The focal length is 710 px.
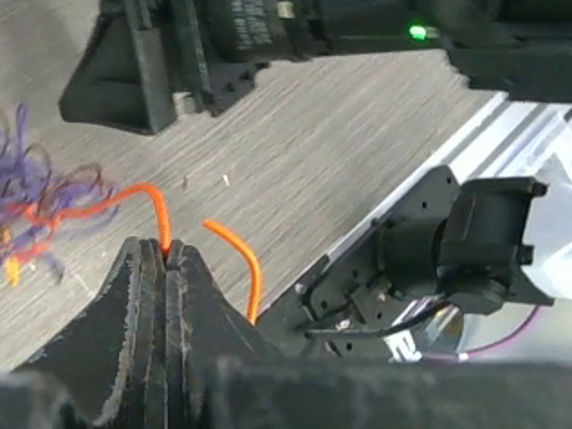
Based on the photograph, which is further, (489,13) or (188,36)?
(188,36)

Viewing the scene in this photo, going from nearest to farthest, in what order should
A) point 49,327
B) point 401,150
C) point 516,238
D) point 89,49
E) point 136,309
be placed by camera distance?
point 136,309 → point 89,49 → point 49,327 → point 516,238 → point 401,150

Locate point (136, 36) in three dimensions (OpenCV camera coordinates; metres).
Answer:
(-0.068, -0.081, 0.314)

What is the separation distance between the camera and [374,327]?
587 millimetres

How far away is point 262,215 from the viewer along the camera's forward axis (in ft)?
1.78

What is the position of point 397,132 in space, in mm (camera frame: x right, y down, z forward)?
(96, -72, 636)

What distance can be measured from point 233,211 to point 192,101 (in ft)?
0.64

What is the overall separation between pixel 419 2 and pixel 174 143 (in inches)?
10.16

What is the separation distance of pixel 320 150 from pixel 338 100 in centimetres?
5.0

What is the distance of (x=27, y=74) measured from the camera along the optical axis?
439mm

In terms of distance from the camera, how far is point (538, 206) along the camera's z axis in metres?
0.49

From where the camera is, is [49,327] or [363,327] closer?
[49,327]

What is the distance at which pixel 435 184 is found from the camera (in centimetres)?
64.7

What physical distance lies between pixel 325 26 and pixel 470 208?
9.94 inches

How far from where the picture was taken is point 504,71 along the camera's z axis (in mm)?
270

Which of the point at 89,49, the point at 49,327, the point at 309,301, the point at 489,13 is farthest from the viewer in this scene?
the point at 309,301

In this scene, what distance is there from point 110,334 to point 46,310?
14.55 inches

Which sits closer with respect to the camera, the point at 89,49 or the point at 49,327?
the point at 89,49

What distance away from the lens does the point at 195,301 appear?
0.341 ft

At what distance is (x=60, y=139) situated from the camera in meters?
0.45

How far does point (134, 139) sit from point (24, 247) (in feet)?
0.35

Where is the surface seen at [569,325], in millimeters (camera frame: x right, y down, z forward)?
(272, 106, 742)

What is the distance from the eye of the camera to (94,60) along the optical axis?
1.140 ft
